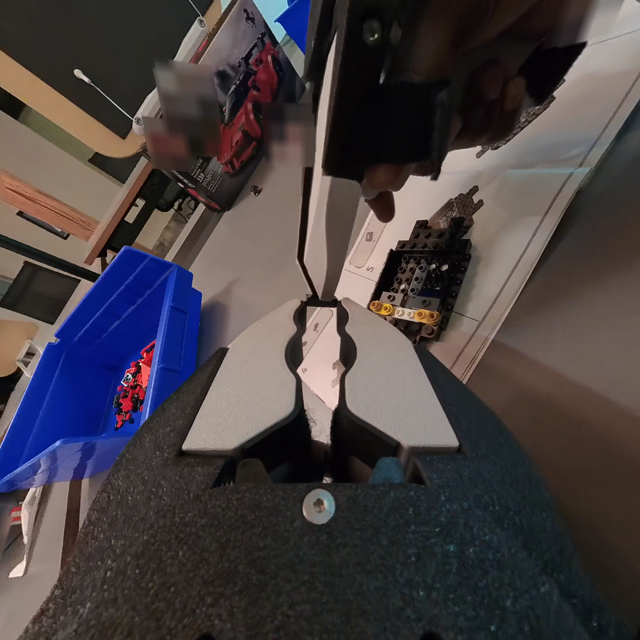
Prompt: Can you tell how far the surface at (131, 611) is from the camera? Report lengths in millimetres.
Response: About 39 mm from the camera.

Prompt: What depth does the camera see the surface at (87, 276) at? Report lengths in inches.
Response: 49.4 in.

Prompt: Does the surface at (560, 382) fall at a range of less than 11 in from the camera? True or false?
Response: True.

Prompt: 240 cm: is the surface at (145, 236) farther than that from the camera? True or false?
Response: True.

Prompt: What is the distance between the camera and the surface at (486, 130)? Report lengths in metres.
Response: The camera is 0.120 m from the surface at (486, 130).

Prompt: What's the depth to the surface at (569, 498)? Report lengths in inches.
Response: That's 4.0 in.

